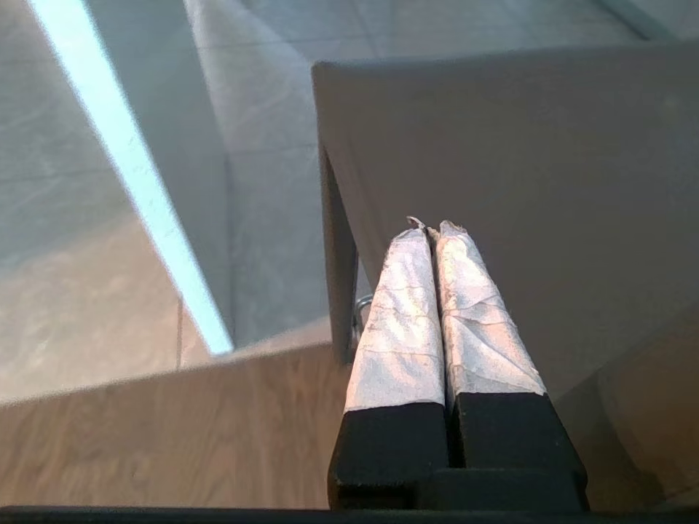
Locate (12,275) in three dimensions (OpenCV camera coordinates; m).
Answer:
(-0.674, 0.028, 0.997)

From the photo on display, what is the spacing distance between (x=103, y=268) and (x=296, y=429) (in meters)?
0.54

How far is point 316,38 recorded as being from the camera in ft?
5.44

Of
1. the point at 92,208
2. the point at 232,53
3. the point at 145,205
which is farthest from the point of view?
the point at 232,53

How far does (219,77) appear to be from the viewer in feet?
4.84

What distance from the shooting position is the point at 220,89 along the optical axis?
1435mm

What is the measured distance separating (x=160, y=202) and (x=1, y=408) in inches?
20.27

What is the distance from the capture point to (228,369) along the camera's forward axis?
33.93 inches

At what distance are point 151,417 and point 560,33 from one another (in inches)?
73.79

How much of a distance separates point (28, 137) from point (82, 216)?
370mm

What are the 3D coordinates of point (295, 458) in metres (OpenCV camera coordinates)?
(-0.084, 0.317, 0.760)

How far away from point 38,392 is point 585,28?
6.850 feet

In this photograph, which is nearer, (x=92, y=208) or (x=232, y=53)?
(x=92, y=208)

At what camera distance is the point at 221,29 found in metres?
1.68

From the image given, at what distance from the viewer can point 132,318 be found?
0.93 metres

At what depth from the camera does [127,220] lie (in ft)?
3.62

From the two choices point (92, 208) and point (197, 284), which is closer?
point (197, 284)

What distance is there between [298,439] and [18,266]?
2.292 ft

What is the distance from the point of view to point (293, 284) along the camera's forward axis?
97.9 cm

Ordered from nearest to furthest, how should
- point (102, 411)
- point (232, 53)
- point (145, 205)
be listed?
point (145, 205) < point (102, 411) < point (232, 53)

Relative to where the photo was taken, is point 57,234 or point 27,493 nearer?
point 27,493

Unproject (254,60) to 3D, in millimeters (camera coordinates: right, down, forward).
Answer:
(-301, -651, 1552)

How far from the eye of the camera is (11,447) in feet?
2.54
